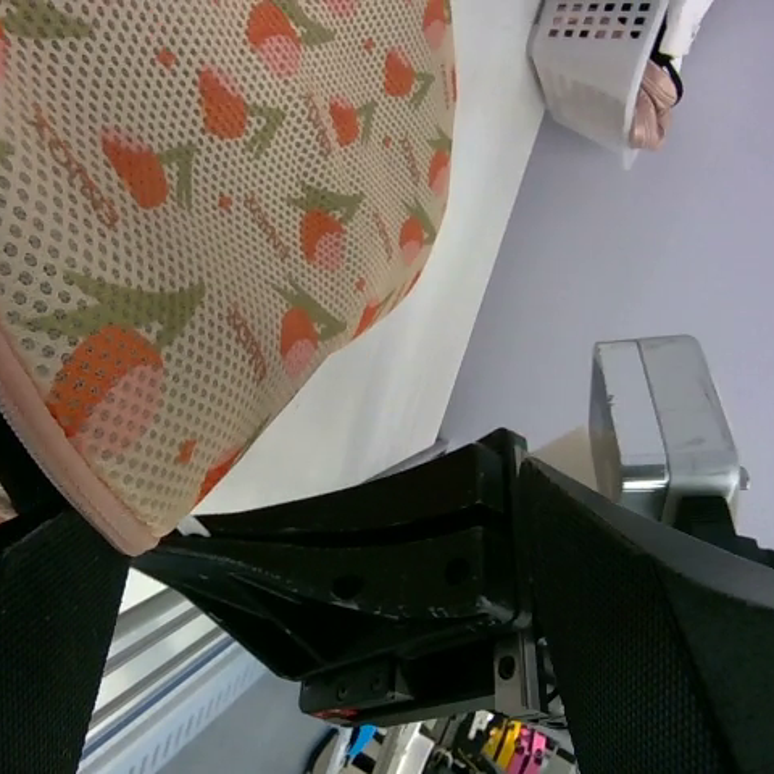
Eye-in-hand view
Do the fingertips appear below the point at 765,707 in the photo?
no
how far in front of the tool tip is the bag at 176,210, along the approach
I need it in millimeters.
28 mm
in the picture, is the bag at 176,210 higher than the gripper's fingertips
yes
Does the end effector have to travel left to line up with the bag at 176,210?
yes
